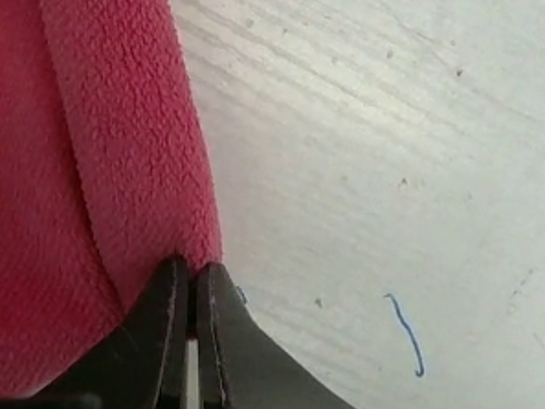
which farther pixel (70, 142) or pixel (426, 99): pixel (426, 99)
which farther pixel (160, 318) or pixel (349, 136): pixel (349, 136)
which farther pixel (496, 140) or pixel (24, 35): pixel (496, 140)
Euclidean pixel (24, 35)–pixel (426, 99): 10 centimetres
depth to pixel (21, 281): 14 centimetres
